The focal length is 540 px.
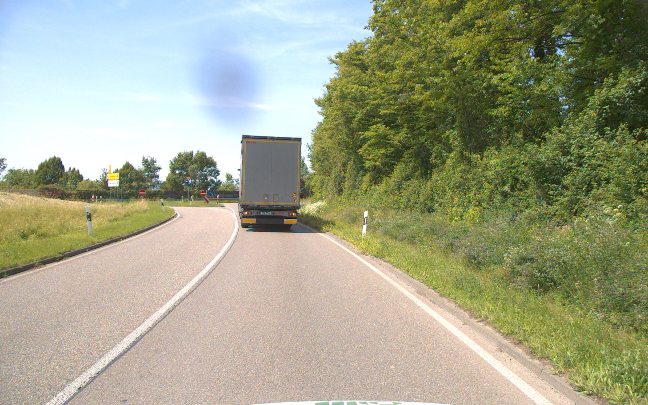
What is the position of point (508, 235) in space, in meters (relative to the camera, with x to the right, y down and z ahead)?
(3.63, 0.69, 11.04)

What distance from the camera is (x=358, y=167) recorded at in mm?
37641

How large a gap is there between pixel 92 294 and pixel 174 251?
6.58m

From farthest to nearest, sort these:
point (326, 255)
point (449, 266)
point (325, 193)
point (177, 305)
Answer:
point (325, 193) → point (326, 255) → point (449, 266) → point (177, 305)

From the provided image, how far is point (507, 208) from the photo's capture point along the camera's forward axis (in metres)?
14.6

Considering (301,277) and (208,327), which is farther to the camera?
(301,277)

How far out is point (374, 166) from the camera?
3654 cm

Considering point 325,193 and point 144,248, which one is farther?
point 325,193

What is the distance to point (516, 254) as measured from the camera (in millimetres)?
9527

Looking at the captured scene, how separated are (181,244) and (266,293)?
9.60 meters

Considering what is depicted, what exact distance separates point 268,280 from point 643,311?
6.13 m

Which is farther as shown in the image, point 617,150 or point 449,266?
point 449,266

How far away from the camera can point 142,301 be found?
8044mm

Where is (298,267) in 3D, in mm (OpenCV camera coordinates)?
(-684, 1458, 12213)

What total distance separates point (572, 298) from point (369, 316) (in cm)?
299

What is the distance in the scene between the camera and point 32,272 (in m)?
11.1

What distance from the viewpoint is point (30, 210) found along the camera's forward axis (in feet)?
65.4

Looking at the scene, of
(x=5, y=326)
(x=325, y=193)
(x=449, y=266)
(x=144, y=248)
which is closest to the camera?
(x=5, y=326)

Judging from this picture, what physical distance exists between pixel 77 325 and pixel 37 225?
13.3 metres

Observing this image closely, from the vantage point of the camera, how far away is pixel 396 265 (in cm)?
1173

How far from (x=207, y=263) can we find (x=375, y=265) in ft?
12.8

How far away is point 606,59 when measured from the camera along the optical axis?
1178 centimetres

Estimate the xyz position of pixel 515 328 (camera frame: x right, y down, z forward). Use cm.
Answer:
(201, 134, 589)
